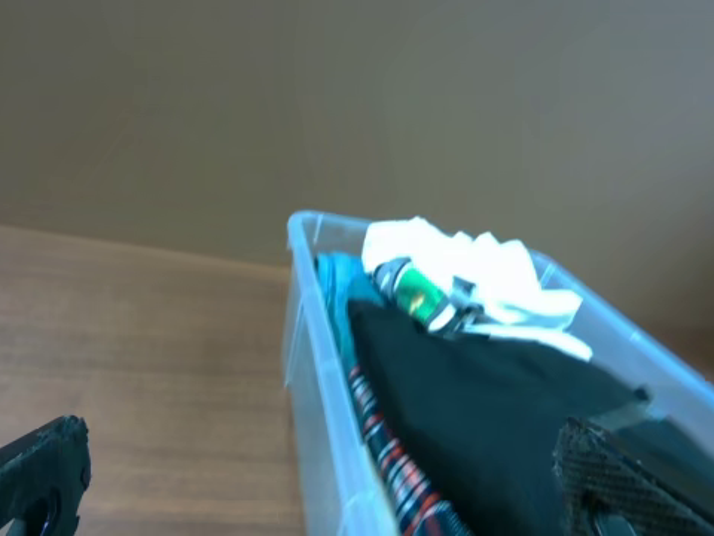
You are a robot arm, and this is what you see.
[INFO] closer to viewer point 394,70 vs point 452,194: point 394,70
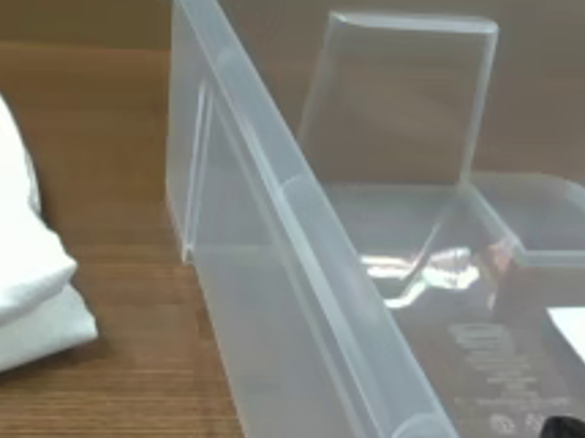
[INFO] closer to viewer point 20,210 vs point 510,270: point 20,210
